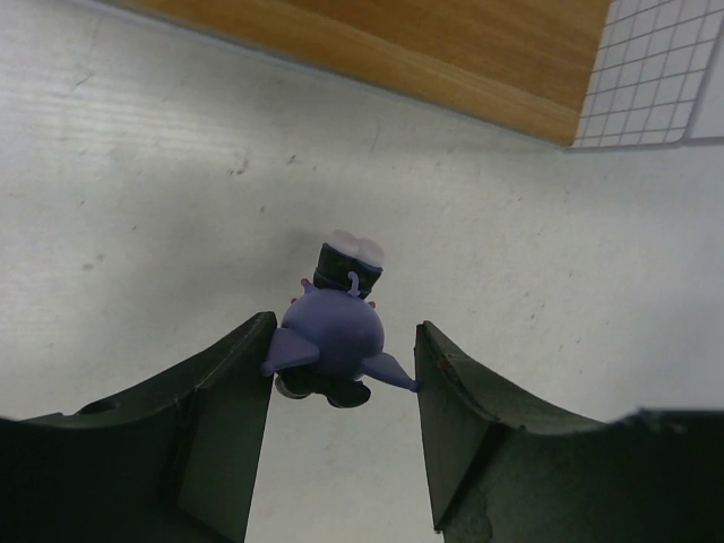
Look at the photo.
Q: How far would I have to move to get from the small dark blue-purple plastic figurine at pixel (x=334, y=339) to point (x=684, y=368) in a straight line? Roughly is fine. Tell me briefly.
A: Just about 37 cm.
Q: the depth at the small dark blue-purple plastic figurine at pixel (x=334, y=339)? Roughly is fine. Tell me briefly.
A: The camera is 14 cm from the small dark blue-purple plastic figurine at pixel (x=334, y=339).
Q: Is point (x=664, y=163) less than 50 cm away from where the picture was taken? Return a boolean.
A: True
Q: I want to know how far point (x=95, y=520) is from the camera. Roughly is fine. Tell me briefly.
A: It's 5 cm away.
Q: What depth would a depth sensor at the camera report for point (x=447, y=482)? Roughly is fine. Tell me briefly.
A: Roughly 8 cm.
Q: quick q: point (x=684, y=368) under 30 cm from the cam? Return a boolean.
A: False
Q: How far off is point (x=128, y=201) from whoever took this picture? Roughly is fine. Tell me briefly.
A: Maybe 20 cm.
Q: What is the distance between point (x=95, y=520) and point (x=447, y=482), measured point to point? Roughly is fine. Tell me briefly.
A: Straight line: 6 cm.
